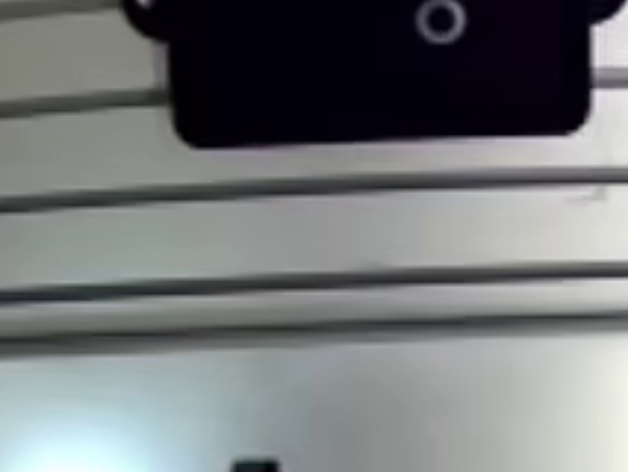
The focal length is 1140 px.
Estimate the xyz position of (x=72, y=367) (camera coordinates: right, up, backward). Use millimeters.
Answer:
(-128, -68, -588)

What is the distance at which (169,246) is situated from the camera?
1.900ft

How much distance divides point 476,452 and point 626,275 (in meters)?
0.123

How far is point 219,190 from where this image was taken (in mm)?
571

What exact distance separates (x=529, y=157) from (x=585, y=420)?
0.143 metres

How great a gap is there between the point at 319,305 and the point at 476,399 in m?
0.095

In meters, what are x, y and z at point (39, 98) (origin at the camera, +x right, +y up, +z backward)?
(-0.139, 0.071, -0.561)

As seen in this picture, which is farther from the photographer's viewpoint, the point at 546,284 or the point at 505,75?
the point at 546,284

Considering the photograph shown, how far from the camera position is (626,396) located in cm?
57.9

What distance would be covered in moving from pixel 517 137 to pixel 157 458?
25.5 centimetres

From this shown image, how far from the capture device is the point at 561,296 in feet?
1.894

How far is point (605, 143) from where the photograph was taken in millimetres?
552

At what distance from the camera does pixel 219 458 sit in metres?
0.598

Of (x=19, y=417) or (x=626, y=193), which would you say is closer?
(x=626, y=193)

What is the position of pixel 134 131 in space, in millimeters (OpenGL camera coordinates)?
(-90, 53, -563)

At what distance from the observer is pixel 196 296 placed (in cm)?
58.7

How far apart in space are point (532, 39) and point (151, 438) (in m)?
0.286

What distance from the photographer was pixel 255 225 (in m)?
0.574

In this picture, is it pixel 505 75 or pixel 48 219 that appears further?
pixel 48 219

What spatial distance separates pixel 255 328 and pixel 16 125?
0.535 ft

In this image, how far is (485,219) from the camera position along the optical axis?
56.7cm
